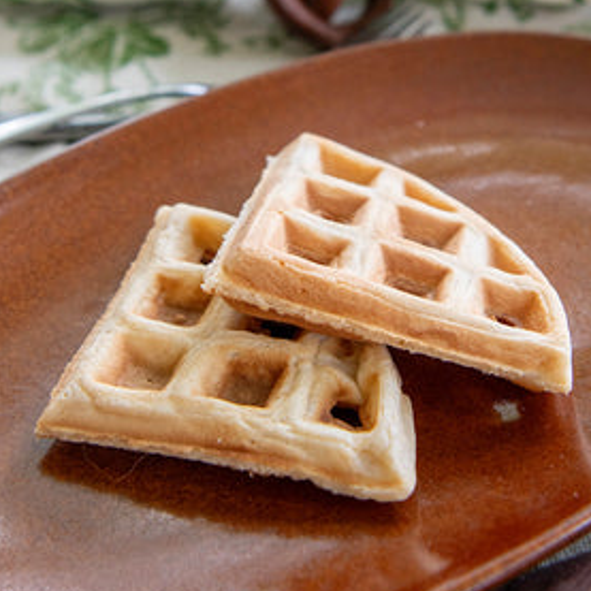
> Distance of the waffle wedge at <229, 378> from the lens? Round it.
0.54 m.
